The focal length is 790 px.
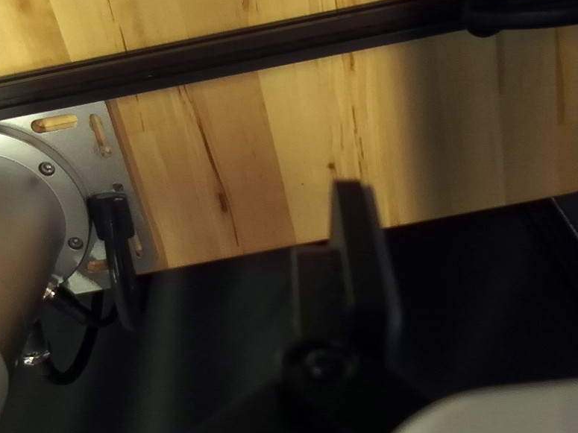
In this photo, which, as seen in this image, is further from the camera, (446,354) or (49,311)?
(446,354)

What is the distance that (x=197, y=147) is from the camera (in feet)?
1.615

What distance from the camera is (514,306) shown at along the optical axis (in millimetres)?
686

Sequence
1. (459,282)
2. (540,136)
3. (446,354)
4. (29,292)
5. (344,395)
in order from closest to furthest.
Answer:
(344,395) → (29,292) → (540,136) → (446,354) → (459,282)

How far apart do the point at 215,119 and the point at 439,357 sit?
0.940 feet

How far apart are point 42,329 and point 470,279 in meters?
0.373

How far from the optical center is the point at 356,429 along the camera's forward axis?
0.093m

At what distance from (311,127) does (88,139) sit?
0.138 metres

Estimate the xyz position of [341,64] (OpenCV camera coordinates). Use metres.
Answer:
(0.031, -0.090, 0.470)

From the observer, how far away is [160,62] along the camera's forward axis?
45.9cm

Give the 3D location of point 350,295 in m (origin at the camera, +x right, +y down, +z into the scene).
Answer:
(0.009, 0.011, 0.113)

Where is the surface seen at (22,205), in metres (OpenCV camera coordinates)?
(-0.149, -0.006, 0.438)

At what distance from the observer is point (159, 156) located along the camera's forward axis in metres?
0.494

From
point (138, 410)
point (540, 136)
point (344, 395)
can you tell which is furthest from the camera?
point (138, 410)

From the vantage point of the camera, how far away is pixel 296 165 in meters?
0.502

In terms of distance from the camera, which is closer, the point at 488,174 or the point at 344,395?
the point at 344,395

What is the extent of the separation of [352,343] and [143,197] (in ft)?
1.362

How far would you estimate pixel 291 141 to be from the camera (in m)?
0.493

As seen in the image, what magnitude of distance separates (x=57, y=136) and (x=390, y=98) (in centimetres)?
20.5

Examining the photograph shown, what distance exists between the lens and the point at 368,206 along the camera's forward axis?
0.132 m

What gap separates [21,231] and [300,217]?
0.590 ft

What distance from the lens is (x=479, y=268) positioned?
71.9cm

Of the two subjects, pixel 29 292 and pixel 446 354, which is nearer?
pixel 29 292
